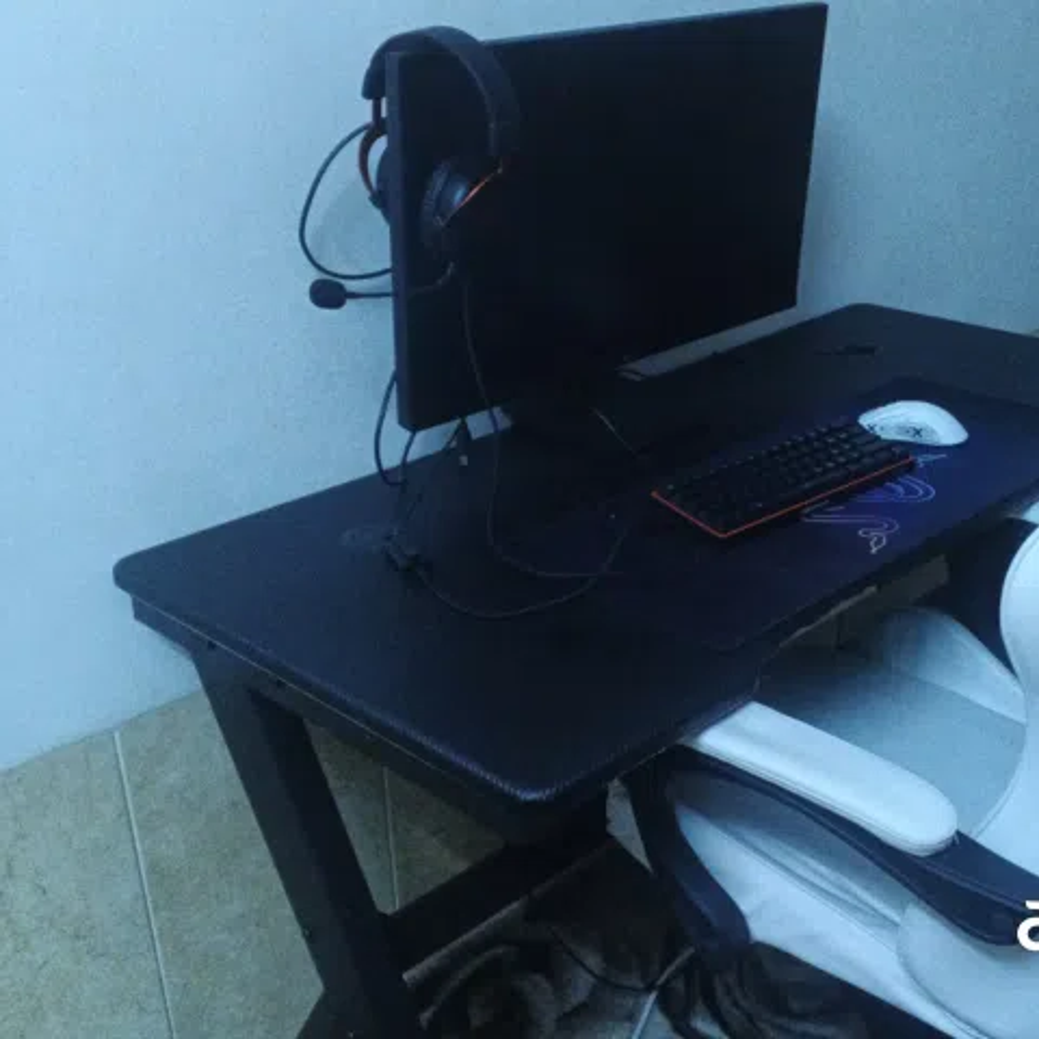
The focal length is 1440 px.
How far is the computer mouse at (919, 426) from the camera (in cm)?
165.7
